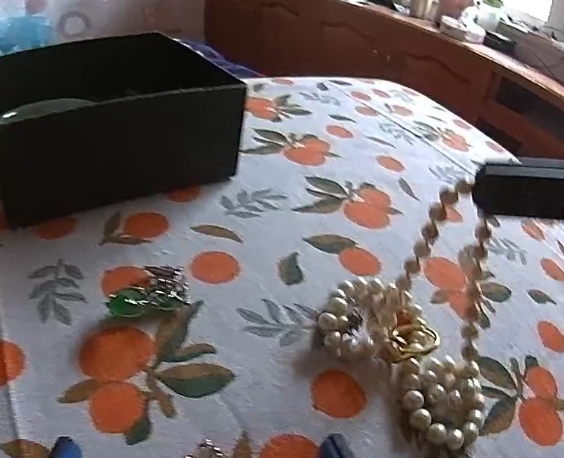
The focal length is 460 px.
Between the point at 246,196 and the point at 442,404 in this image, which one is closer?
the point at 442,404

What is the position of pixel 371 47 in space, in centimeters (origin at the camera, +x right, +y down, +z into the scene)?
(32.9, -64.6, 151.1)

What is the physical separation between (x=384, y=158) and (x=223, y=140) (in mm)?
132

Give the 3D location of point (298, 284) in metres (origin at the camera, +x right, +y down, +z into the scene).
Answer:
(0.007, 0.024, 0.198)

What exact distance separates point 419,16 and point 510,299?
5.460 ft

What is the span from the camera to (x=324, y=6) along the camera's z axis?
161.1cm

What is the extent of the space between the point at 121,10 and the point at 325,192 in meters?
2.05

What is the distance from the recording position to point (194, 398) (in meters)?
0.14

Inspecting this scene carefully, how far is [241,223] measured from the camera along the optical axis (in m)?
0.23

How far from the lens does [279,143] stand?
0.30 metres

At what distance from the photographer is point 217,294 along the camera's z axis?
0.605 ft

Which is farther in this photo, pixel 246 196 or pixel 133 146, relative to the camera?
pixel 246 196

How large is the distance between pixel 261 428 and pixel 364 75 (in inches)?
62.81

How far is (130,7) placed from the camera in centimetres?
189.9

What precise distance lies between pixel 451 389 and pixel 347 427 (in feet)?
0.14

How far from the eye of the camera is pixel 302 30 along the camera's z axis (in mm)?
1738

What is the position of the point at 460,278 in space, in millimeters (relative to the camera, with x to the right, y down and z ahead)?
(94, 22, 227)

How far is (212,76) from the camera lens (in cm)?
24.9

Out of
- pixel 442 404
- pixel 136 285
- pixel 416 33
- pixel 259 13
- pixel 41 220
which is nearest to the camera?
pixel 442 404

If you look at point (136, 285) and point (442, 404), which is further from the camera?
point (136, 285)

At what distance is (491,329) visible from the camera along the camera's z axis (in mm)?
202

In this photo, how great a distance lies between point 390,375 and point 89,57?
0.875ft

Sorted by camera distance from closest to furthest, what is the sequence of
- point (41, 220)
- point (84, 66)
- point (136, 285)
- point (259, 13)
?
point (136, 285), point (41, 220), point (84, 66), point (259, 13)
